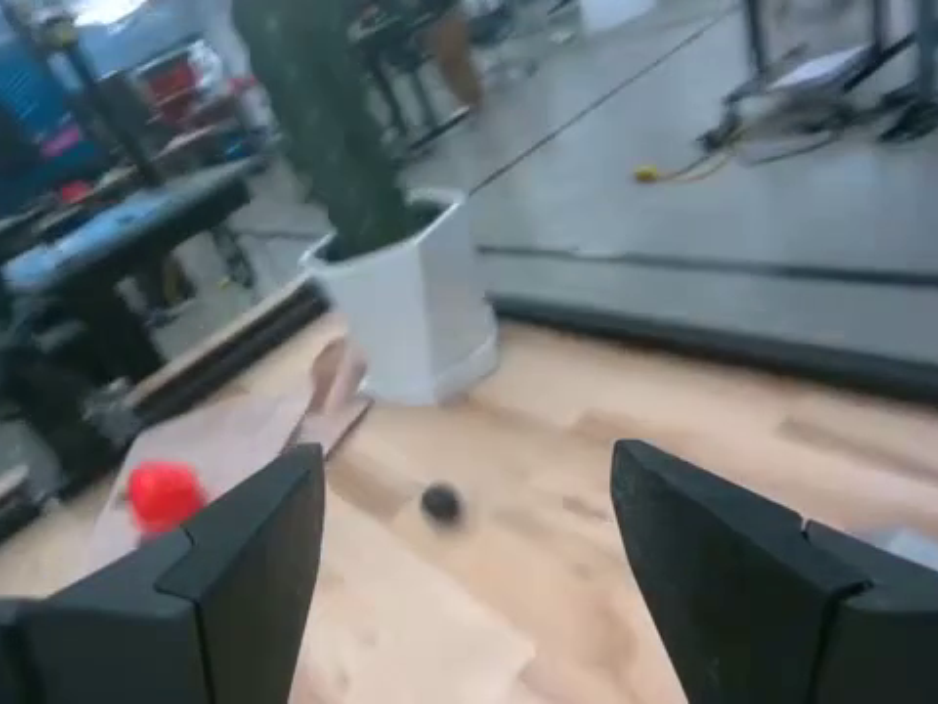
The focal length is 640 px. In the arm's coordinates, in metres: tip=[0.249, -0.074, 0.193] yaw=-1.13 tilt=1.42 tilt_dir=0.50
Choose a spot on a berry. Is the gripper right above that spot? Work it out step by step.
Berry: at (442, 503)
Going straight down, the gripper lands: below the image
Gap right in the image ~ -0.066 m
Gap up in the image ~ 0.223 m
Image right, in the arm's axes = (cos(yaw), sin(yaw)) = (cos(-1.13), sin(-1.13)) = (0.427, -0.904)
Image up, in the arm's axes = (-sin(yaw), cos(yaw)) = (0.904, 0.427)
Move = gap right * image right + gap up * image up = -0.066 * (0.427, -0.904) + 0.223 * (0.904, 0.427) = (0.173, 0.155) m
Goal = tip + move = (0.249, -0.074) + (0.173, 0.155) = (0.422, 0.081) m
Length of the move = sqrt(0.173**2 + 0.155**2) = 0.232 m
Lined up (within 0.02 m)? 0.232 >= 0.02, so no
